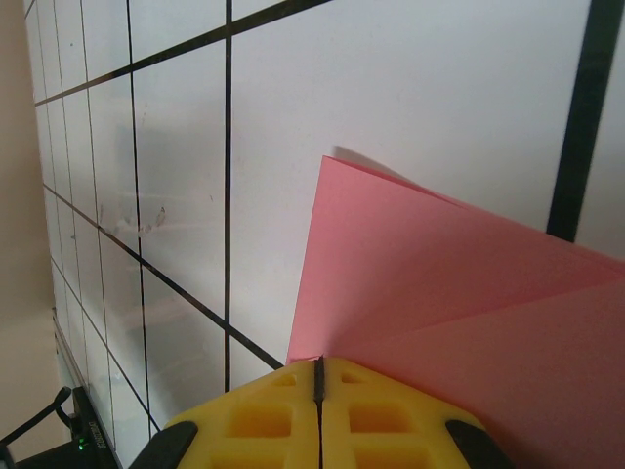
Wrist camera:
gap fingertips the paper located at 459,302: 0.042 metres
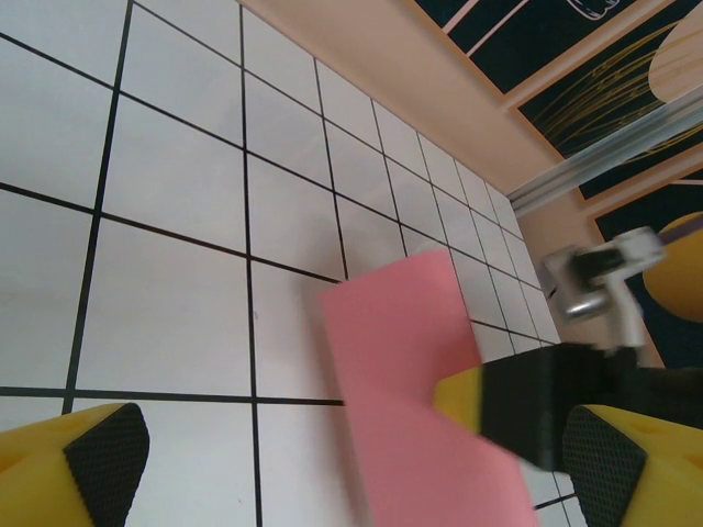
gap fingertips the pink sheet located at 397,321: 0.192 metres
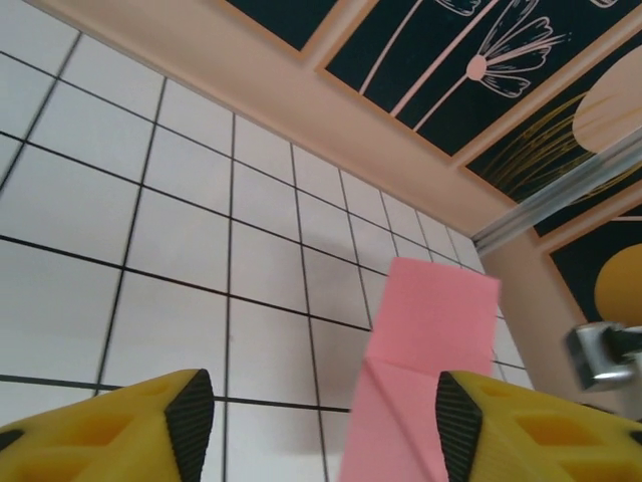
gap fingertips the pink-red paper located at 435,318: 0.245 metres
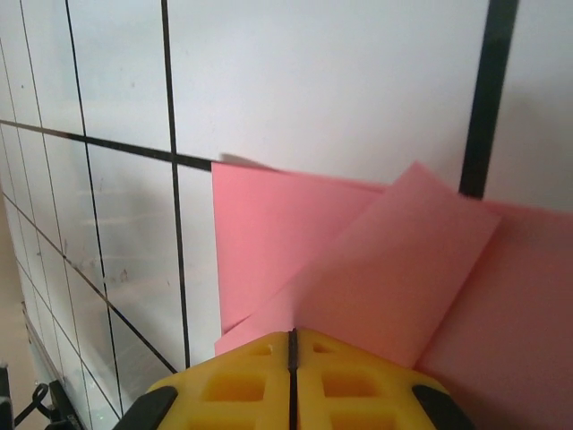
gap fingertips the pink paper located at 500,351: 0.049 metres
